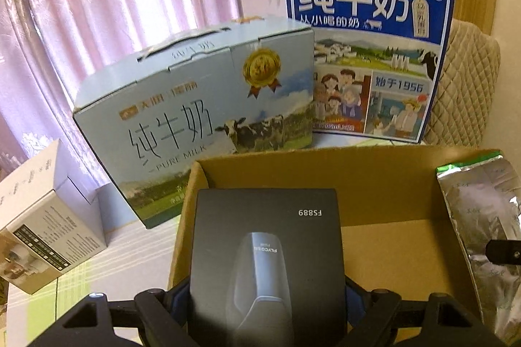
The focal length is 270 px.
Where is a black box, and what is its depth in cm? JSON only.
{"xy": [268, 275], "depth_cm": 12.4}
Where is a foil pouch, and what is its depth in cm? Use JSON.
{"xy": [488, 204], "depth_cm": 18.6}
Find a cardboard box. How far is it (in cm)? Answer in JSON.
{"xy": [225, 88], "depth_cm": 26.3}
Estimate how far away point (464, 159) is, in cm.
22.6
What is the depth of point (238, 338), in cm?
11.3
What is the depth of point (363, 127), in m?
0.409
